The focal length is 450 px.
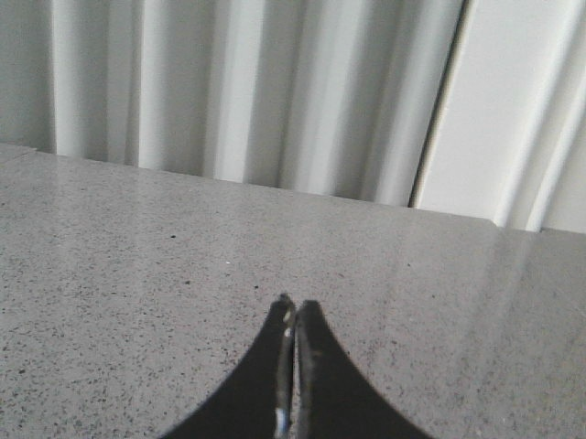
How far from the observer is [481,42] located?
580mm

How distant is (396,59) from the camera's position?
62.0cm

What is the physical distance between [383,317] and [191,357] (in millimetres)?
164

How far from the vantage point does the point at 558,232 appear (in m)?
0.66

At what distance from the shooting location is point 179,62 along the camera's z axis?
643mm

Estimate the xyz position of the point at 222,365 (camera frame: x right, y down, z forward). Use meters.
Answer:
(-0.049, 0.104, 0.300)

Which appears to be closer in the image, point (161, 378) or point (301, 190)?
point (161, 378)

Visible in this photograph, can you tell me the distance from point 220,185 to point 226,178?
0.148ft

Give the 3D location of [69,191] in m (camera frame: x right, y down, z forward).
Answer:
(-0.272, -0.022, 0.541)

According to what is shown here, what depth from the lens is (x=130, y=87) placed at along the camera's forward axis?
0.66 meters

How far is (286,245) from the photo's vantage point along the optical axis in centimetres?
48.6

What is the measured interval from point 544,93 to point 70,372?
0.61 metres

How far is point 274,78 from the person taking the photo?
0.64m

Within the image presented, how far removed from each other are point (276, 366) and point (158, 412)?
209 millimetres

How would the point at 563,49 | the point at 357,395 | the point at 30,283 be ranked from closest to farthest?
1. the point at 357,395
2. the point at 30,283
3. the point at 563,49

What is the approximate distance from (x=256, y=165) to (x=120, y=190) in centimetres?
20.1

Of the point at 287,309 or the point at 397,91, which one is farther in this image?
the point at 397,91

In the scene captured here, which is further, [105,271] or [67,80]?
[67,80]

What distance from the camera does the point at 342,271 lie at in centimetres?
45.0

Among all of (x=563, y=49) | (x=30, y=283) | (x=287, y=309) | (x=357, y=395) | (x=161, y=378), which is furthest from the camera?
(x=563, y=49)

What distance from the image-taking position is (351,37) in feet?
1.97

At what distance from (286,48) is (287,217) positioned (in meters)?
0.24

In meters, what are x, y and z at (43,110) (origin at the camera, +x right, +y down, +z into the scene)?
(-0.385, -0.152, 0.689)
